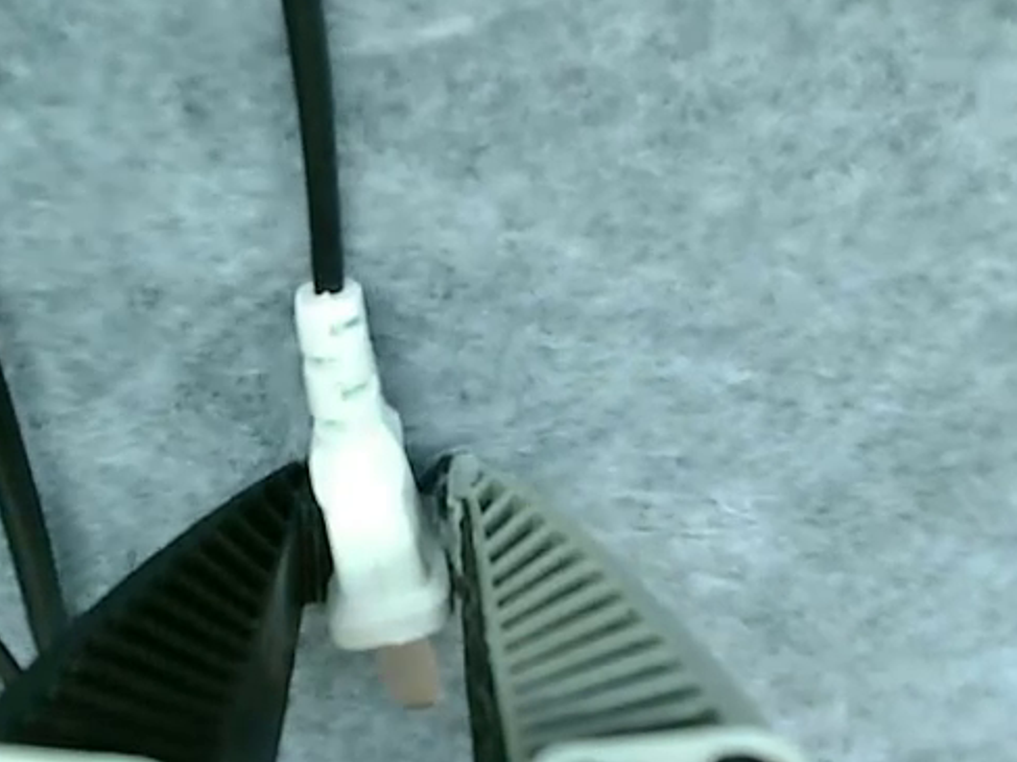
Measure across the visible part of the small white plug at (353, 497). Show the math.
Real size ≈ 1.3 cm
Opposite edges: (319, 502), (416, 488)
Size in the image = √((416 − 319)² + (502 − 488)²) = 98 px
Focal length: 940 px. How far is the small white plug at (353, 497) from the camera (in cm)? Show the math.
Distance from the camera = focal length × real size / size in the image = 940 × 1.3 / 98 = 12.5 cm
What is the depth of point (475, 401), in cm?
13.7
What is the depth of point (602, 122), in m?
0.113
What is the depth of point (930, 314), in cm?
12.4
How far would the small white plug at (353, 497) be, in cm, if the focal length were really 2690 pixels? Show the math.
Distance from the camera = focal length × real size / size in the image = 2690 × 1.3 / 98 = 35.7 cm
